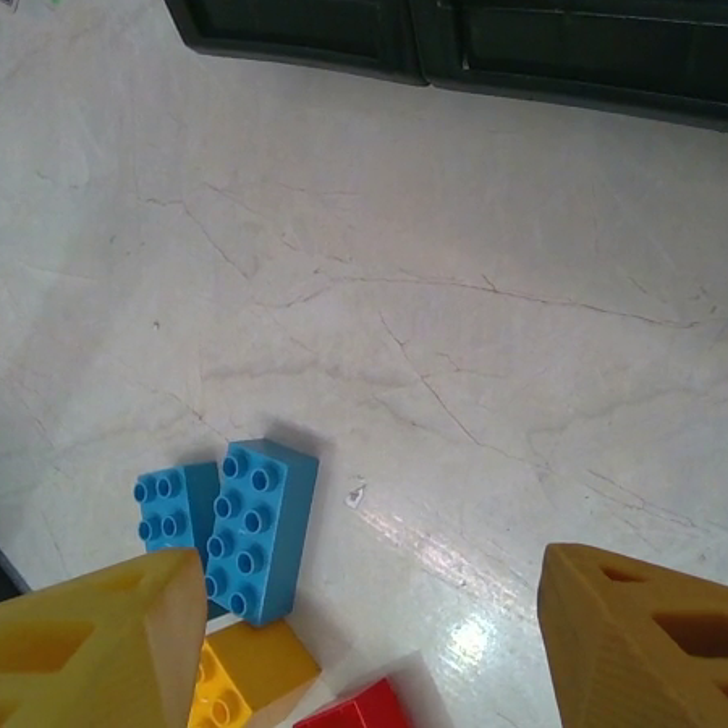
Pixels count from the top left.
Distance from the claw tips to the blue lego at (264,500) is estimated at 15.3 centimeters.
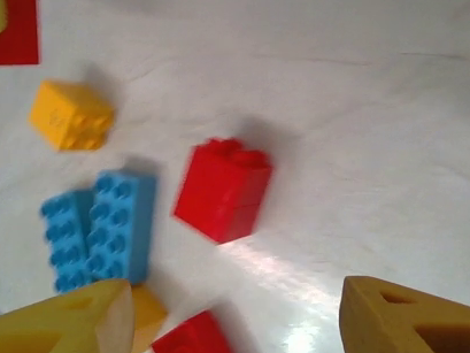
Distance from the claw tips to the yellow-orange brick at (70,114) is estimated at 20.6 centimeters.
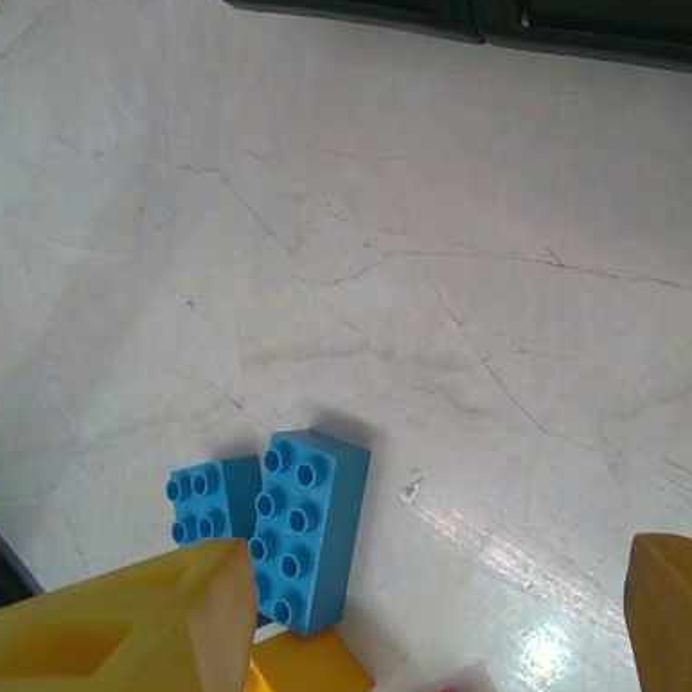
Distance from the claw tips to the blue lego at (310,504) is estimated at 15.7 centimeters.
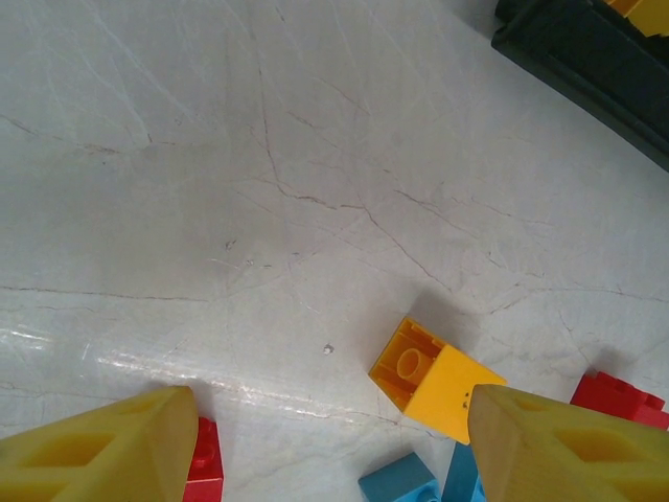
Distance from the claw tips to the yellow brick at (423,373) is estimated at 7.6 centimeters.
